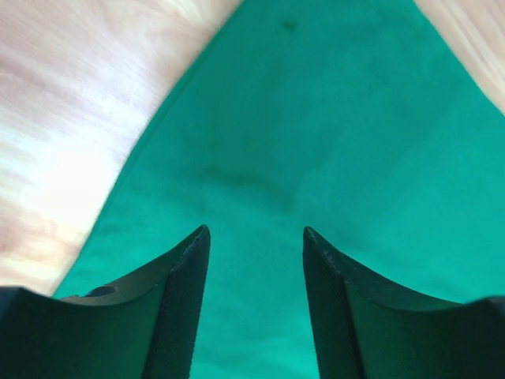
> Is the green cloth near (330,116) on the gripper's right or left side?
Right
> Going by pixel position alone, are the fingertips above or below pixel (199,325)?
Above
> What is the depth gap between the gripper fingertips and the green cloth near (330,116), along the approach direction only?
45mm
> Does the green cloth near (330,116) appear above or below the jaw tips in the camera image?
Above
